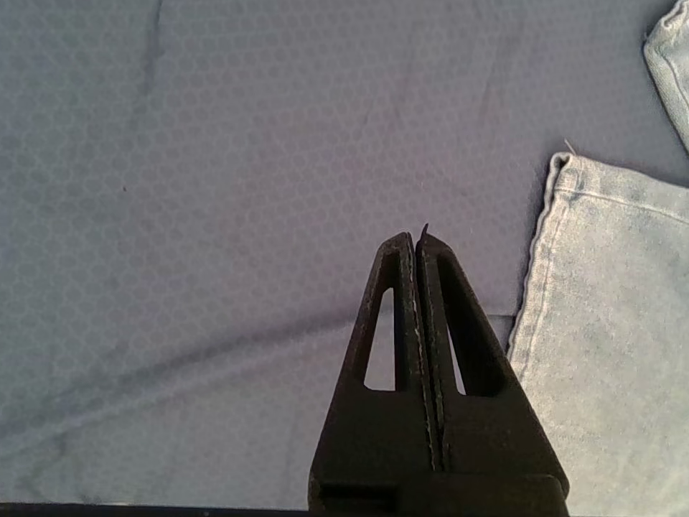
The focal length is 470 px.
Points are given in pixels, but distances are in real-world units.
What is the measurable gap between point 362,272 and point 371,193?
4.3 cm

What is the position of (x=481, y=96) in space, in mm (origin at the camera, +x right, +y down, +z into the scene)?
(80, -94, 268)

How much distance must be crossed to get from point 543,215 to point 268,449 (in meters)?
0.213

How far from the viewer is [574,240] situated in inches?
11.58

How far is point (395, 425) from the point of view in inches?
2.96

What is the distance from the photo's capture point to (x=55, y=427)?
221 mm

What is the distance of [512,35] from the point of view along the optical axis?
269mm

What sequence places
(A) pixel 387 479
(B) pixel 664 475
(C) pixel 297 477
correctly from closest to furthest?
(A) pixel 387 479 < (C) pixel 297 477 < (B) pixel 664 475

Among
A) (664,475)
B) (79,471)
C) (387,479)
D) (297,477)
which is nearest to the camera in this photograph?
(387,479)

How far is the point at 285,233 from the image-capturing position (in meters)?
0.243

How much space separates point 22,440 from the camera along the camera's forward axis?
0.218 m

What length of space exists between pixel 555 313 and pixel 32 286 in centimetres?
28.6

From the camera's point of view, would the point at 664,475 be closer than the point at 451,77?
No

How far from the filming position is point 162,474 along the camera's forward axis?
242 millimetres

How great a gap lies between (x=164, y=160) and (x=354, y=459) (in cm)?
19.0

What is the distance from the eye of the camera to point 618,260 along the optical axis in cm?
30.6

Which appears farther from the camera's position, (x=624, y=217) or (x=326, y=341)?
(x=624, y=217)

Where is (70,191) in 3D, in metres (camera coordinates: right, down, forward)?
(-0.120, -0.030, 0.213)

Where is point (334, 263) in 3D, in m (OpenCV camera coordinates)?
(-0.005, 0.002, 0.252)

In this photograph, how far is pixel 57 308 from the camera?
216 millimetres

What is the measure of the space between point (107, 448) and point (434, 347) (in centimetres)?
20.7

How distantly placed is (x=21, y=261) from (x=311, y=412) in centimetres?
15.6

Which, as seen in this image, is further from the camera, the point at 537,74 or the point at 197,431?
the point at 537,74
